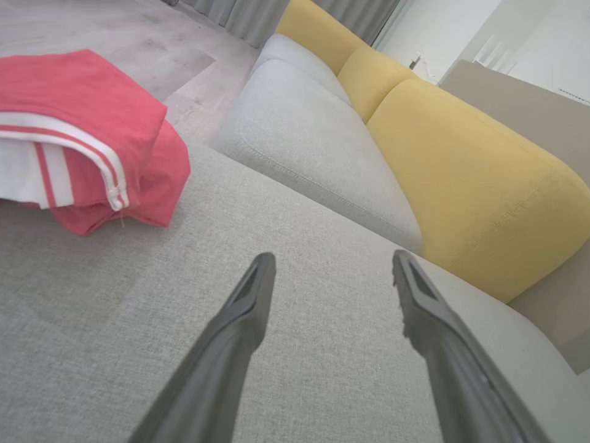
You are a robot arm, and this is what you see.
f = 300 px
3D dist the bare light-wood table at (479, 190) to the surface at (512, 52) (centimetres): no bare light-wood table in this image
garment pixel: (48, 136)
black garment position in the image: no black garment in view
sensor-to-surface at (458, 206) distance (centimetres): 76.5
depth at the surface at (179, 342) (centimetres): 20.8
